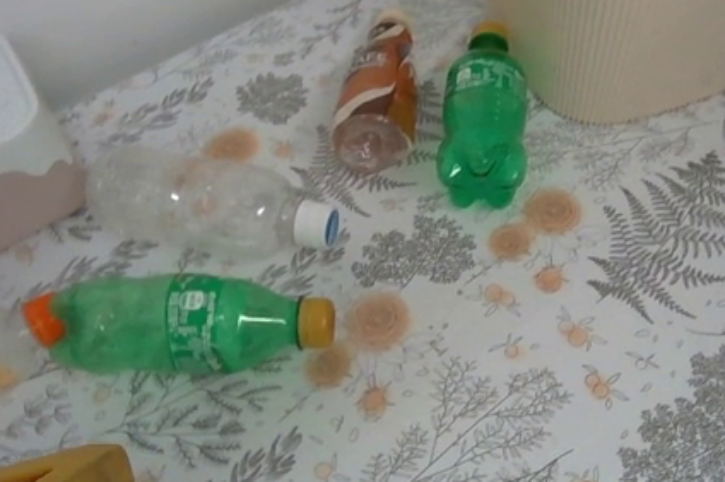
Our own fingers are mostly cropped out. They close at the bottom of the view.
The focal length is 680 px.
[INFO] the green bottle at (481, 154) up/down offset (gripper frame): Down 8 cm.
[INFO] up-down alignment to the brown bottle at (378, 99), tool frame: Down 5 cm.
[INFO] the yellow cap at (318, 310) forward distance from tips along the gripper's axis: 26 cm.
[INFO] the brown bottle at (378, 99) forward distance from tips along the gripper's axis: 38 cm.
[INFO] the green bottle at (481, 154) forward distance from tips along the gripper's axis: 35 cm.
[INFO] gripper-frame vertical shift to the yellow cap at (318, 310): Down 14 cm.
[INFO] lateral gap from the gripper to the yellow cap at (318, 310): Left 8 cm.
